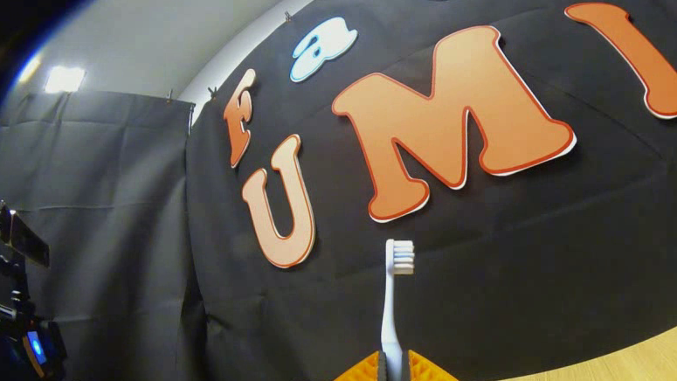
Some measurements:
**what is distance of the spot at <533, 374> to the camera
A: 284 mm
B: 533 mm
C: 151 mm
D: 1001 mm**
A

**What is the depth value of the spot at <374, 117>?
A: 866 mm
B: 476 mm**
B

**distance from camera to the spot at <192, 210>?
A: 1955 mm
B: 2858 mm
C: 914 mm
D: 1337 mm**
C

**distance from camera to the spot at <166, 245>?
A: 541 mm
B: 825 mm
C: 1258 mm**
B

